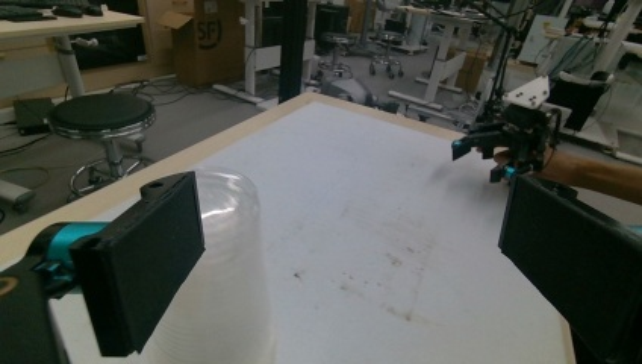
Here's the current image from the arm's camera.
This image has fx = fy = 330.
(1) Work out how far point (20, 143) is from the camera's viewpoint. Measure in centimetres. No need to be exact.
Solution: Roughly 172 cm from the viewpoint.
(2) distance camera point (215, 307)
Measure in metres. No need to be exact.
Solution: Somewhere near 0.15 m.
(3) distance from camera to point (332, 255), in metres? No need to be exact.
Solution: 0.38 m or so.
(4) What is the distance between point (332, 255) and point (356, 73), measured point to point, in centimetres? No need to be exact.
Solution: It comes to 339 cm.
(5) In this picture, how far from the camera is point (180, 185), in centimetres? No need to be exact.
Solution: That's 8 cm.
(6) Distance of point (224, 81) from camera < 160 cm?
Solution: no
